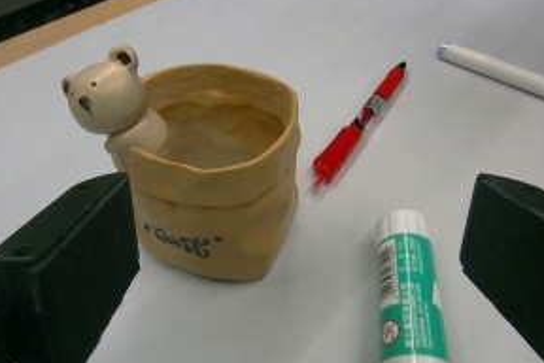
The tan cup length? 96 mm
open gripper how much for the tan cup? 66 mm
